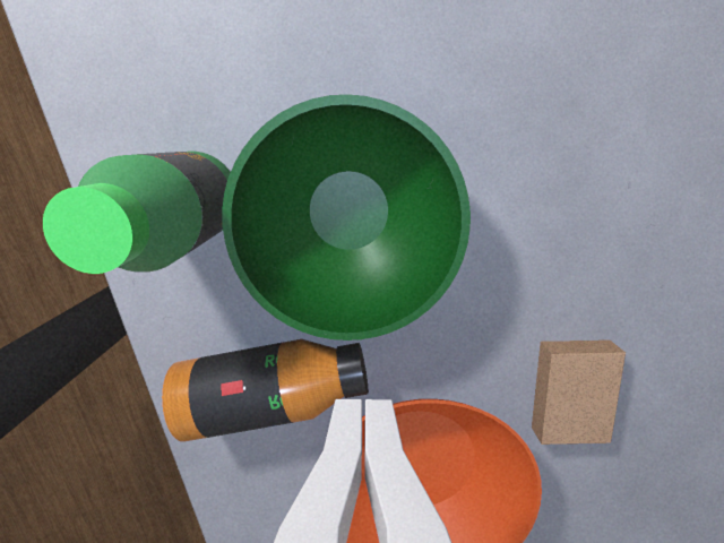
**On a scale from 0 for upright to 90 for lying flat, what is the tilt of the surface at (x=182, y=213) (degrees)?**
28

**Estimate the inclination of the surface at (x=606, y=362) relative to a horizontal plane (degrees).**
0

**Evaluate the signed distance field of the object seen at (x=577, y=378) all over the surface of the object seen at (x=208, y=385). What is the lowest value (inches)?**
4

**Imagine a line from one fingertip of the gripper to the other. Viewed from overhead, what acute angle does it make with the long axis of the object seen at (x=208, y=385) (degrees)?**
11

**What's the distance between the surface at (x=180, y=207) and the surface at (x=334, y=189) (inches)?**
4

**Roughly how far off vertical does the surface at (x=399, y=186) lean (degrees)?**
53

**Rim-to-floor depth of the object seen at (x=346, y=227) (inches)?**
2

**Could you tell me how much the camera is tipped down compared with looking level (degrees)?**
74

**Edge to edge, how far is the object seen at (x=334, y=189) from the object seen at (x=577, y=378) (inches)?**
4

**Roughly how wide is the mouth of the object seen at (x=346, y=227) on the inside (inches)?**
4

